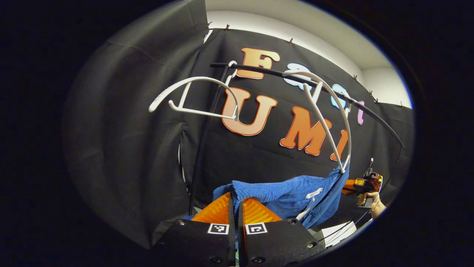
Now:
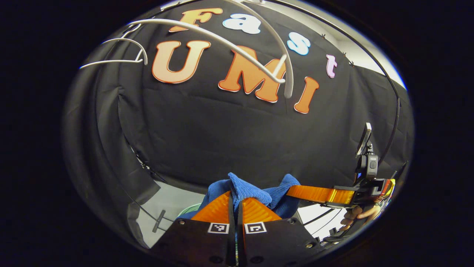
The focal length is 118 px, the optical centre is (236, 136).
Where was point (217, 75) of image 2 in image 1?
[280, 133]
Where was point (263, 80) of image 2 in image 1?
[312, 138]
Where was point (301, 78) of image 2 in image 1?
[338, 132]
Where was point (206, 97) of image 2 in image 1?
[269, 150]
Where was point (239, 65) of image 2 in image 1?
[297, 126]
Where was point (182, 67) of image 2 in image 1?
[252, 122]
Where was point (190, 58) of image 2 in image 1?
[260, 114]
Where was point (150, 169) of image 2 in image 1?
[194, 198]
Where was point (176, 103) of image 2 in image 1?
[242, 151]
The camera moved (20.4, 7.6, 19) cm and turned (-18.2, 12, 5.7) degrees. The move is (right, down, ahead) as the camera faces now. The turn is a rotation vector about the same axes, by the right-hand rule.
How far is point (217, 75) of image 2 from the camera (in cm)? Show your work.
Match in image 1: (280, 133)
Lens distortion: too large to triangulate
Depth: about 50.6 cm
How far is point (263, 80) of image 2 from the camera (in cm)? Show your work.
Match in image 1: (312, 138)
Lens distortion: too large to triangulate
Depth: about 53.8 cm
